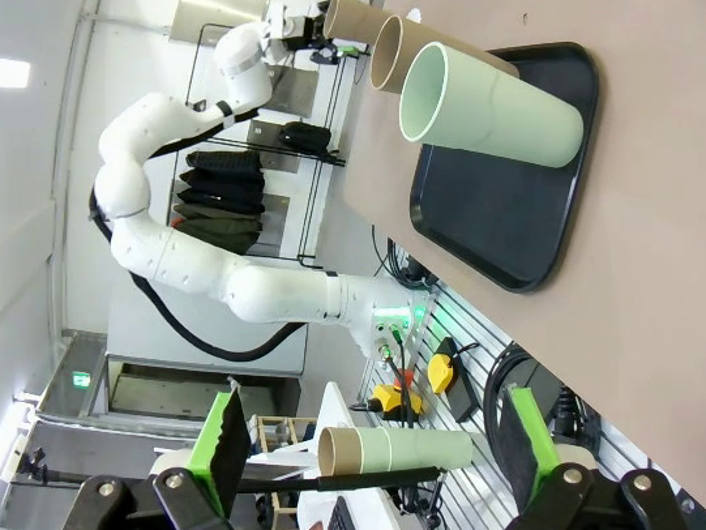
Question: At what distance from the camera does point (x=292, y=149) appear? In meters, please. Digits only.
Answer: 4.06

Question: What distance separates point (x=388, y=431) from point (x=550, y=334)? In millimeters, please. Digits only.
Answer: 370

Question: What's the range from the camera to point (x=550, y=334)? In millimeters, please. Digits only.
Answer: 424

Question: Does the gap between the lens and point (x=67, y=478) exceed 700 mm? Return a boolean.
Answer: false

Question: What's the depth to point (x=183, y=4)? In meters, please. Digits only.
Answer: 3.74

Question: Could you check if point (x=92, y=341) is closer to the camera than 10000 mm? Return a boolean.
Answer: true

